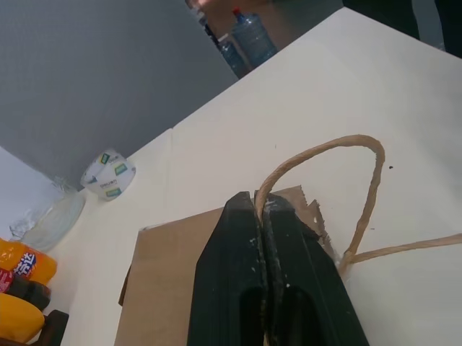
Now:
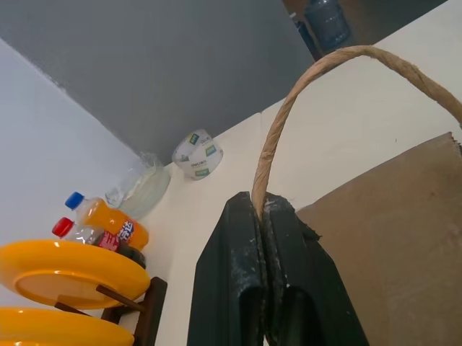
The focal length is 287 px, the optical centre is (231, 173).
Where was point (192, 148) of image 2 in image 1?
[101, 168]
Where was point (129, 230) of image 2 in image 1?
[30, 262]
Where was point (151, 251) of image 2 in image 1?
[58, 282]
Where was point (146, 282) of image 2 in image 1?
[39, 320]
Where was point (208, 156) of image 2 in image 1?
[119, 174]
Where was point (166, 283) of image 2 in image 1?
[67, 315]
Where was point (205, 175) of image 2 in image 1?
[117, 195]
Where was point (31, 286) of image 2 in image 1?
out of view
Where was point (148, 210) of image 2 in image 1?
[59, 238]
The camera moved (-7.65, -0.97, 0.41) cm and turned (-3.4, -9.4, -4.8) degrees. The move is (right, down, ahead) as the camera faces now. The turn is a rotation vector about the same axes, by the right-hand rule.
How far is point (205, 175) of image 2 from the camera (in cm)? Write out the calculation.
Match in image 1: (117, 195)
Lens distortion: small
Without the rotation = (117, 195) rotated by (3.4, 9.4, 4.8) degrees = (168, 170)
Disparity in x = 168 - 205 = -37 px
Pixels from centre = 168 - 231 = -63 px
Depth = (focal length * move right - pixels from centre * move ahead) / disparity = (287 * (-7.65) - (-63) * 0.41) / (-37) = (-2195.55 - (-25.83)) / (-37) = -2169.72 / (-37) = 58.6 cm
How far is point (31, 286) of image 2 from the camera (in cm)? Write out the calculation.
Match in image 1: out of view, so can't triangulate
Depth ≈ 35.0 cm
